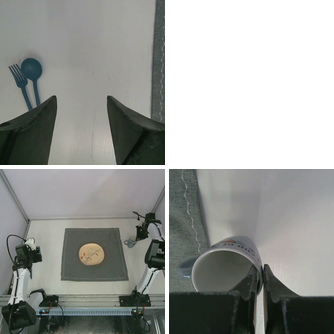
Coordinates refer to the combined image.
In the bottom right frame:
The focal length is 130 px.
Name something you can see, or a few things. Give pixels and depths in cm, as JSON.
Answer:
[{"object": "mug", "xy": [220, 272], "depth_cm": 18.0}]

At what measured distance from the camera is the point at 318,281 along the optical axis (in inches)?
9.42

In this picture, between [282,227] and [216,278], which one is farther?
[282,227]

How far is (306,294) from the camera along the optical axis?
0.256m

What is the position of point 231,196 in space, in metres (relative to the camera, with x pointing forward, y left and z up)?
(0.197, 0.029, 0.079)

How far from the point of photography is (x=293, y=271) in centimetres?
23.8

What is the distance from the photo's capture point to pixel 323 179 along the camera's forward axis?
0.555ft

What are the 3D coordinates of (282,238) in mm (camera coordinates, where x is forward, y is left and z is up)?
(213, -51, 21)

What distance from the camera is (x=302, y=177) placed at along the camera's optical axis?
0.564ft

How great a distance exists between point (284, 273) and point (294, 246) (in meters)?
0.056

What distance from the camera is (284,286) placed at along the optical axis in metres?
0.085

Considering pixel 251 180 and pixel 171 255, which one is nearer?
pixel 251 180

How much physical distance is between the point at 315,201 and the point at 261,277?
5.73 inches

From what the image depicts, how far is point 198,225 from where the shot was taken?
22.3 cm

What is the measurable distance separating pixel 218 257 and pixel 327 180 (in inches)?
6.95

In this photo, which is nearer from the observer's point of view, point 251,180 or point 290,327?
point 290,327

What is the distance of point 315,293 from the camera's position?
0.253m

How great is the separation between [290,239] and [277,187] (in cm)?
8.0
